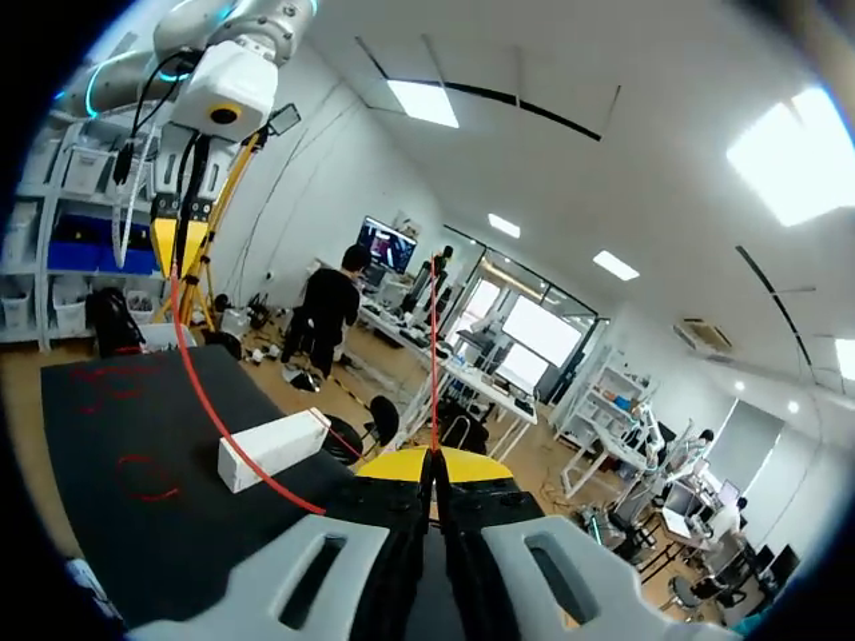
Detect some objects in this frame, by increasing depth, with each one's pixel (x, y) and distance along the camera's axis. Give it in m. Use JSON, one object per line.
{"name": "white rectangular box", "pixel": [278, 445], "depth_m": 0.451}
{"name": "black office chair", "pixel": [384, 425], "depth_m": 1.248}
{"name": "white desk", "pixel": [418, 410], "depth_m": 2.176}
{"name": "white desk", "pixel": [613, 446], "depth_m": 2.346}
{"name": "computer monitor", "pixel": [388, 247], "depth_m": 2.584}

